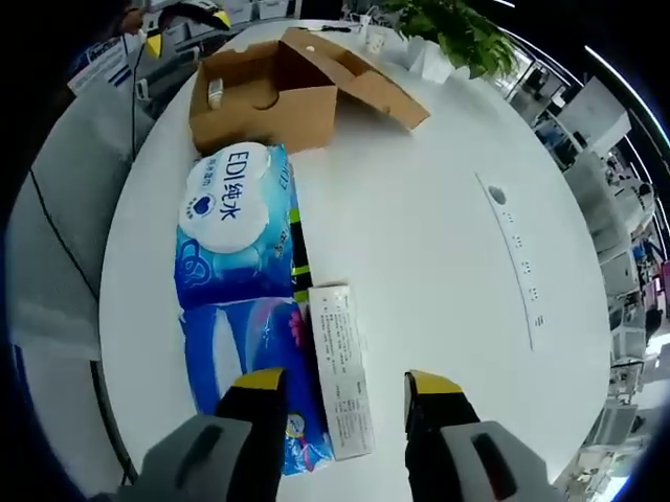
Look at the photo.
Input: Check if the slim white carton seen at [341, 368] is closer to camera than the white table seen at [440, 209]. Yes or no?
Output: yes
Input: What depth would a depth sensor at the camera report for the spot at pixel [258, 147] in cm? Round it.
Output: about 16 cm
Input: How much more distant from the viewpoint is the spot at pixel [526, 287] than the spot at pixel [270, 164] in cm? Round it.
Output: about 8 cm
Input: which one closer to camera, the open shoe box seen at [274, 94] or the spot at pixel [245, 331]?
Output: the spot at pixel [245, 331]
